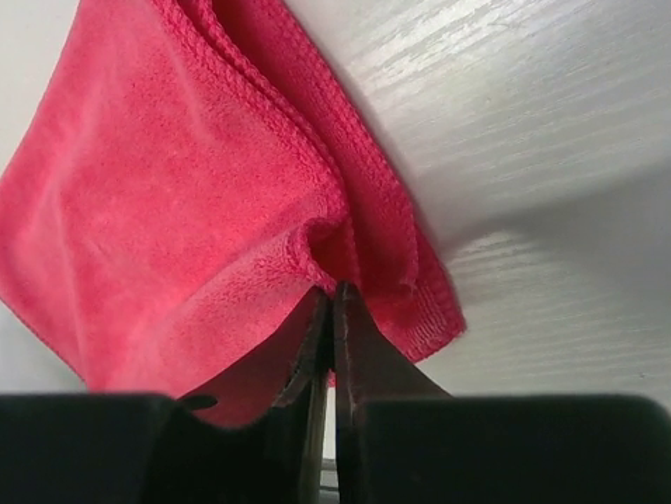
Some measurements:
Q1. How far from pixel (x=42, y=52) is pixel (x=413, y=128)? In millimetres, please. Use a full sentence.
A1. The actual distance between pixel (x=413, y=128) and pixel (x=42, y=52) is close to 192 mm.

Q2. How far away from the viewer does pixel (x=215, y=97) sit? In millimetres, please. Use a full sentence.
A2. Relative to the camera, pixel (x=215, y=97) sits at a depth of 167 mm.

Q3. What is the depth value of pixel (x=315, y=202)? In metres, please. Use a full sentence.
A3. Pixel (x=315, y=202) sits 0.169 m from the camera.

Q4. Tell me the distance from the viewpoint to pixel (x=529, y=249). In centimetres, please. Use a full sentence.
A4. Pixel (x=529, y=249) appears at a camera distance of 14.6 cm.

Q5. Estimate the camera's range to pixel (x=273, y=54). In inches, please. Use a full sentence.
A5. Pixel (x=273, y=54) has a depth from the camera of 6.3 in.

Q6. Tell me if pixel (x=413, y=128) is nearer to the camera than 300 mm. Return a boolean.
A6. true

